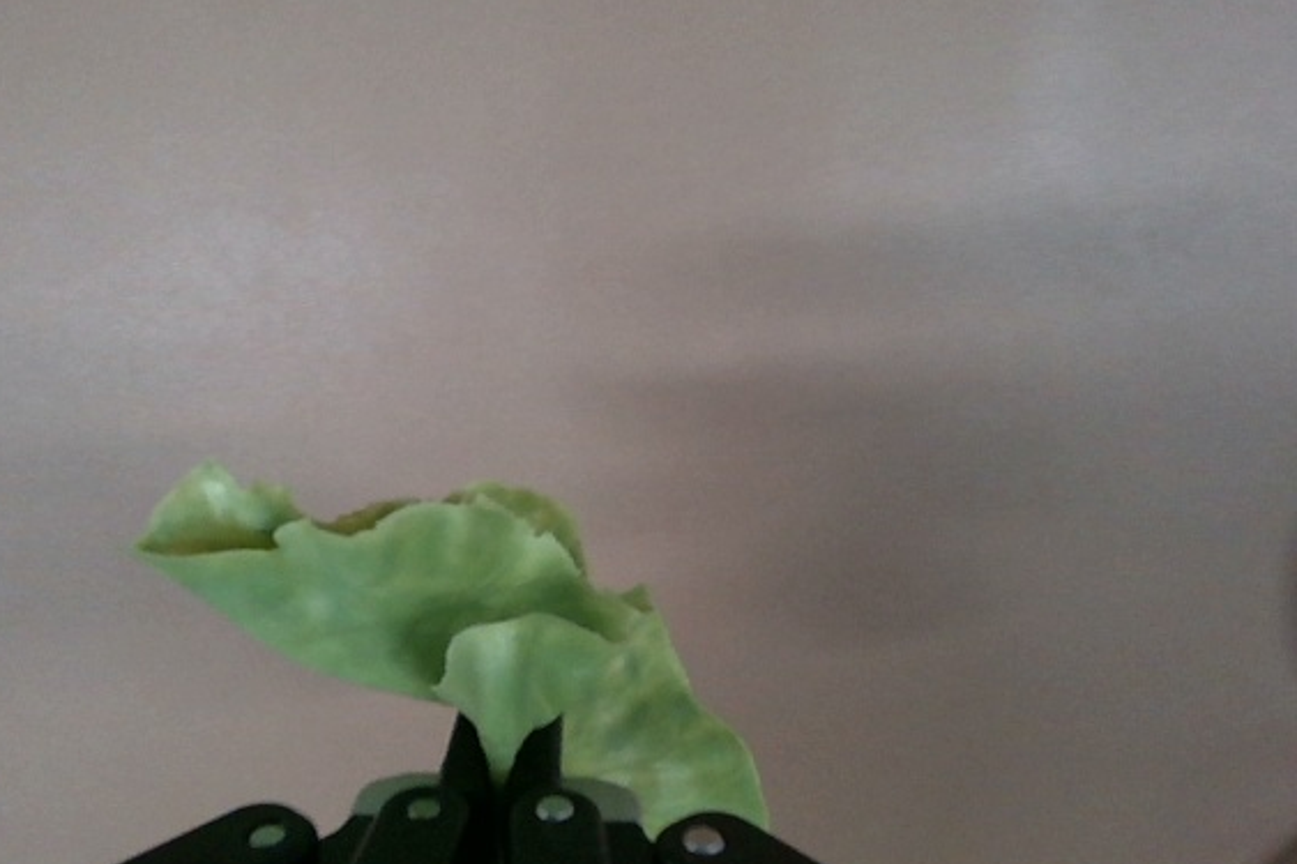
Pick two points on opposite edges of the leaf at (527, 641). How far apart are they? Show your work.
Actual span ≈ 9.2 cm
Endpoints: (257, 487), (757, 772)
Span in the image = √((757 - 257)² + (772 - 487)²) = 576 px
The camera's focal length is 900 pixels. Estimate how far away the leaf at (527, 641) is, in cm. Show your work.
Distance = focal length · actual span / span in the image = 900 · 9.2 / 576 = 14.4 cm
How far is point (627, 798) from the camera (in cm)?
13.1
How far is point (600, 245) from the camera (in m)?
0.35
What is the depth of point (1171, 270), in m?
0.35
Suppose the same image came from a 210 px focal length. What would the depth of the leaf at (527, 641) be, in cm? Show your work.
Distance = focal length · actual span / span in the image = 210 · 9.2 / 576 = 3.4 cm
